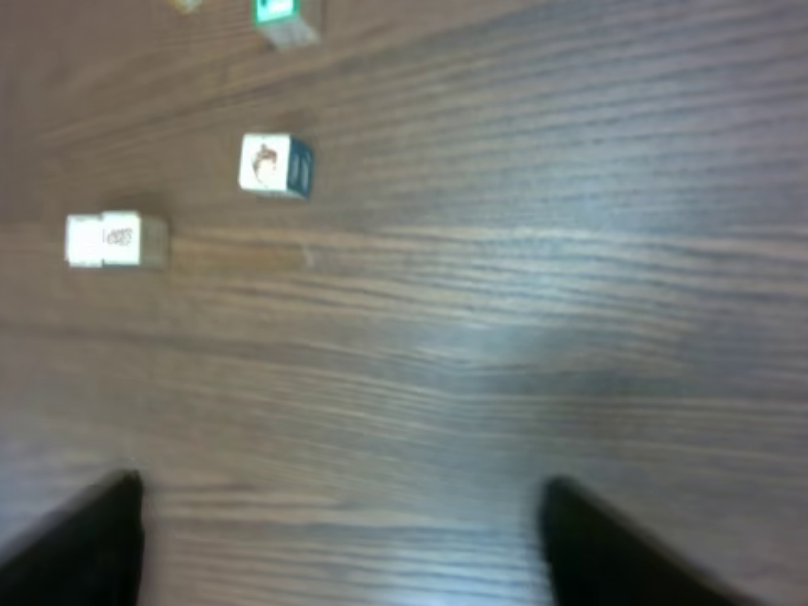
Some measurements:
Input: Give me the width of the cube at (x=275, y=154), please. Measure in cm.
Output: I'd say 4 centimetres.
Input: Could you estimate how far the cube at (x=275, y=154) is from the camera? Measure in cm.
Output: Approximately 31 centimetres.
